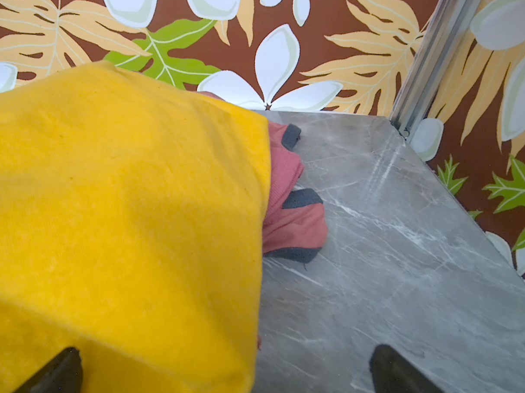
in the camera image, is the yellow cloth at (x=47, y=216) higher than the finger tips Yes.
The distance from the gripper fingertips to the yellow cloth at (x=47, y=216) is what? 70 mm.
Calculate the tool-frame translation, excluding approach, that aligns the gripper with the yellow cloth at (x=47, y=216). Left by 54 mm / up by 41 mm.
